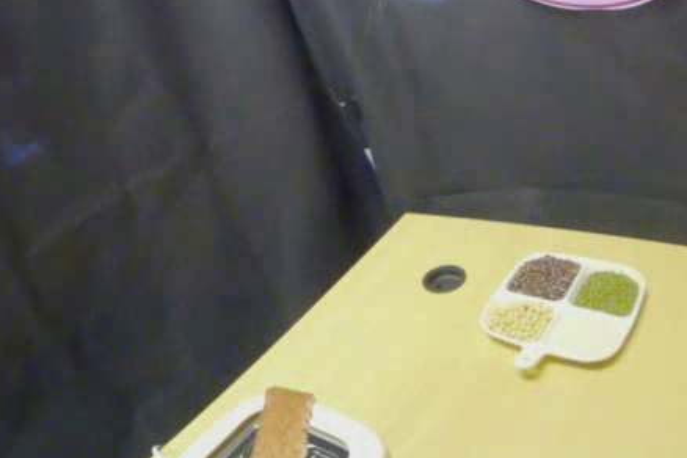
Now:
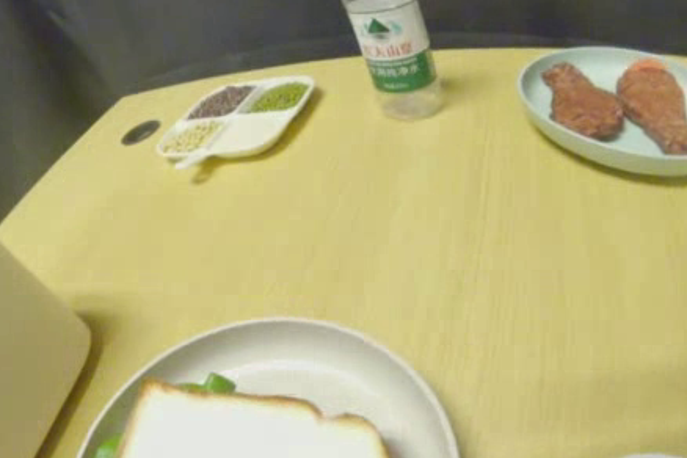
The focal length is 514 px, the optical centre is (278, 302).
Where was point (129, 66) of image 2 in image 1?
[417, 179]
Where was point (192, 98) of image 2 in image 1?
[505, 255]
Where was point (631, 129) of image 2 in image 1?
out of view
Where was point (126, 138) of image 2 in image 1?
[427, 281]
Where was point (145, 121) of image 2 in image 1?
[445, 263]
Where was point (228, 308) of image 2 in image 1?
out of view
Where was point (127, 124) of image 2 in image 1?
[425, 260]
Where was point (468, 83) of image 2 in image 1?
out of view
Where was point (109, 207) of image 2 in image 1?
[426, 377]
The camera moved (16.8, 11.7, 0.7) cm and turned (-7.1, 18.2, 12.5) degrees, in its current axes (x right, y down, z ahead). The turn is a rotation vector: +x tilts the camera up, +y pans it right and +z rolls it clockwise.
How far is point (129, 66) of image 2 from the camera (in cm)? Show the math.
Match in image 1: (417, 179)
Lens distortion: too large to triangulate
Depth by eye ≈ 77.8 cm
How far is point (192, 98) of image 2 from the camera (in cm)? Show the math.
Match in image 1: (505, 255)
Lens distortion: too large to triangulate
Depth by eye ≈ 64.2 cm
